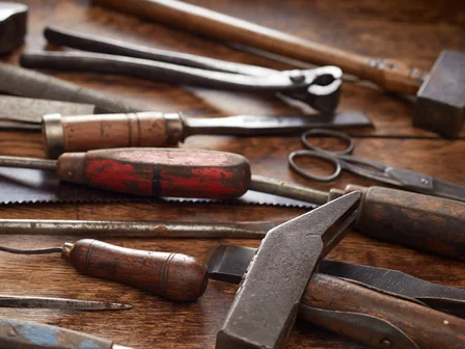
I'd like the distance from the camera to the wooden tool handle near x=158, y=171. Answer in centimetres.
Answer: 72.6
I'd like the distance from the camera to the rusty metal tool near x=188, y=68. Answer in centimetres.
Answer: 87.2
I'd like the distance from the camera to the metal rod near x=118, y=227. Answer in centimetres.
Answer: 71.2
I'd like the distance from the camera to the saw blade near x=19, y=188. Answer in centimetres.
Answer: 75.3
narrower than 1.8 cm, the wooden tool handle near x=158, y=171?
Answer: No
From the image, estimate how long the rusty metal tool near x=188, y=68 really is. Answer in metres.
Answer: 0.233
